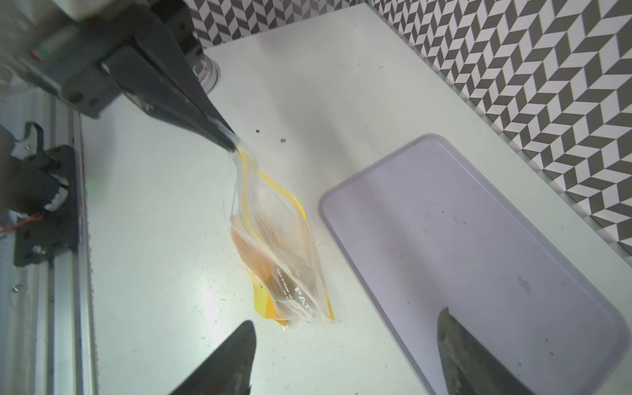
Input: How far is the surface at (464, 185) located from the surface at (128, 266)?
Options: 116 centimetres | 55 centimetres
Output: 55 centimetres
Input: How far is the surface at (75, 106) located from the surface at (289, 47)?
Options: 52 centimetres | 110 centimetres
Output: 52 centimetres
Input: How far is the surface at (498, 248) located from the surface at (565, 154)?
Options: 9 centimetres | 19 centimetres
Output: 19 centimetres
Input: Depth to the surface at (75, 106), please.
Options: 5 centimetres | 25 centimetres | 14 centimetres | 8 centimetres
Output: 14 centimetres
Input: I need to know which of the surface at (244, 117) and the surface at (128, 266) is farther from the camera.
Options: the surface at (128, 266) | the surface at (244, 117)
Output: the surface at (244, 117)
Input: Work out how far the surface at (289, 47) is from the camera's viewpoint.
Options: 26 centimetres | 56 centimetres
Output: 56 centimetres
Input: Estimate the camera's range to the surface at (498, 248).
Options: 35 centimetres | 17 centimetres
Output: 35 centimetres
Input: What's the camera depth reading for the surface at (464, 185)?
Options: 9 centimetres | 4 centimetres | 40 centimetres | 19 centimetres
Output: 40 centimetres
